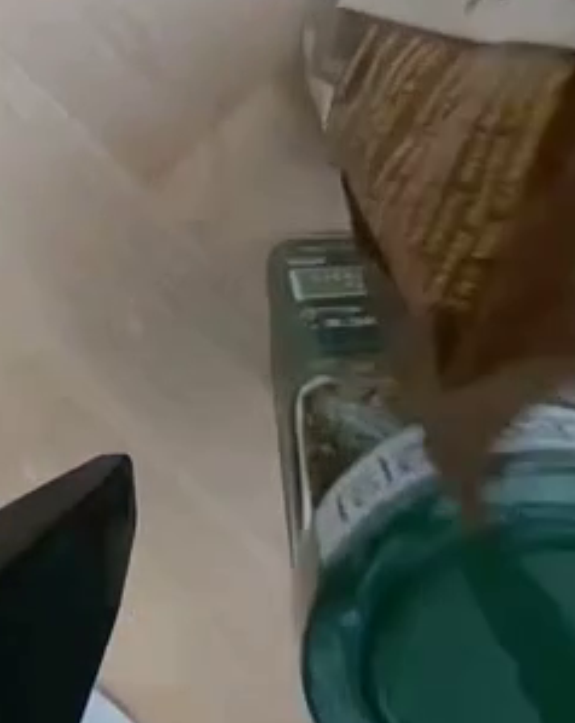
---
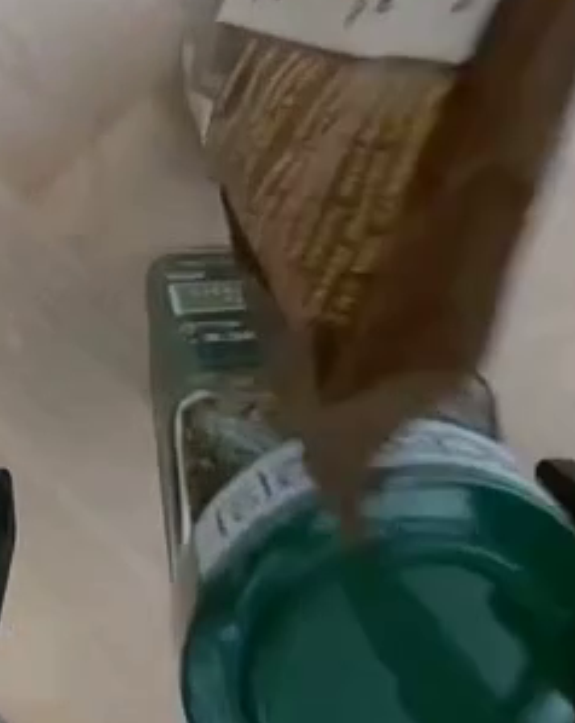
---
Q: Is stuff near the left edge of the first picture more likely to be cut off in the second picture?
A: Yes
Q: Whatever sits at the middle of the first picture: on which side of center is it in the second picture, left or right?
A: Left
